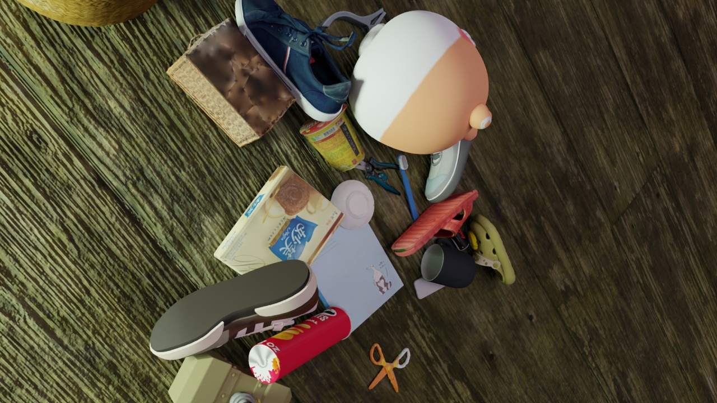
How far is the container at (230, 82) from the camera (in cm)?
89.5
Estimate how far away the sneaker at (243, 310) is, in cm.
88.5
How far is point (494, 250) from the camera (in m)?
1.183
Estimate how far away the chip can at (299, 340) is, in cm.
92.7
